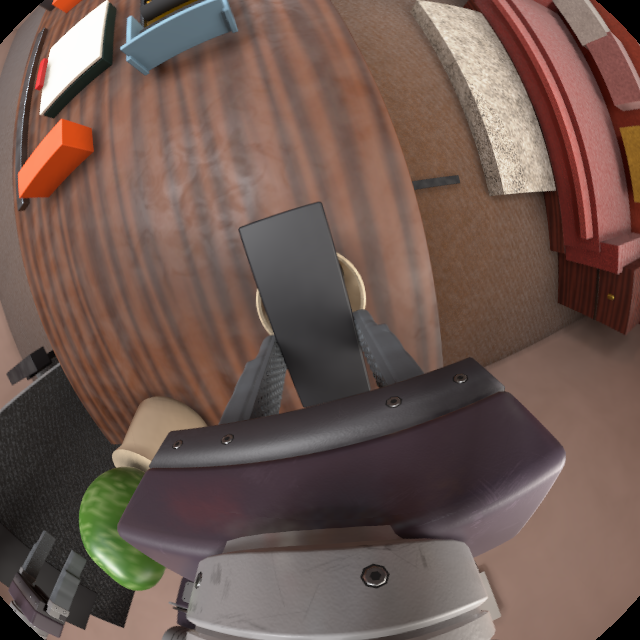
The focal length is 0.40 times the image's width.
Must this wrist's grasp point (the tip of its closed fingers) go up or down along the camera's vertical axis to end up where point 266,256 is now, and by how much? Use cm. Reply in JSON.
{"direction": "up", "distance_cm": 5.2}

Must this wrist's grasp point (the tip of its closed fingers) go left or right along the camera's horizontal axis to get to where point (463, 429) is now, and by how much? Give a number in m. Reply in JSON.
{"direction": "right", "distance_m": 0.033}

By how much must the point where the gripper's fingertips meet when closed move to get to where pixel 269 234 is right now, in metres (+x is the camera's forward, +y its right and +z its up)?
(-0.037, -0.030, 0.065)

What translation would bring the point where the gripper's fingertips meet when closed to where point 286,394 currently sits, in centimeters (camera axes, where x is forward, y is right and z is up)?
(16.2, -4.6, -9.2)

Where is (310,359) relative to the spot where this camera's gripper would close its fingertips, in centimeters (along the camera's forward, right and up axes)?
(-0.9, -0.6, -1.5)

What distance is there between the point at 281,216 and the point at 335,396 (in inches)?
5.22

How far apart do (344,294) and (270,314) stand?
1.96 inches

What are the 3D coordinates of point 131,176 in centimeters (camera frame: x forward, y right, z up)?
(23.5, -25.1, 19.1)

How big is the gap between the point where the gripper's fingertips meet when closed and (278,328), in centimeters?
3.3

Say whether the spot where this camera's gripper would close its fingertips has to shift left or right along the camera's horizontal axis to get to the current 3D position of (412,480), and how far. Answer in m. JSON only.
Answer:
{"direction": "right", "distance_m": 0.019}

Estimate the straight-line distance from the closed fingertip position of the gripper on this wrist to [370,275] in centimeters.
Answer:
14.1

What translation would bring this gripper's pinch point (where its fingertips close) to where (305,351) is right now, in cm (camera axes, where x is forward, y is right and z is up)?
(-1.1, -0.9, -0.9)

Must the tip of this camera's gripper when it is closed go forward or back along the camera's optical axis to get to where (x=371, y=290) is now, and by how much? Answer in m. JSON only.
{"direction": "forward", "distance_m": 0.116}

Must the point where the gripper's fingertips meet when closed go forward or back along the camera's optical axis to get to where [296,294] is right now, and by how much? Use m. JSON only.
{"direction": "back", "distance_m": 0.024}

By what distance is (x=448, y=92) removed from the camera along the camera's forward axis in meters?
0.776

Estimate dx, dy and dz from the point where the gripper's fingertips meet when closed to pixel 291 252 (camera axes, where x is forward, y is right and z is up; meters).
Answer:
(-0.033, -0.017, 0.054)

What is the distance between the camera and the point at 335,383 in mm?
183

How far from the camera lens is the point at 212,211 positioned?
262 mm

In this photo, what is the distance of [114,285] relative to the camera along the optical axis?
28.4 centimetres

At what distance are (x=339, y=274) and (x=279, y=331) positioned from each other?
55mm
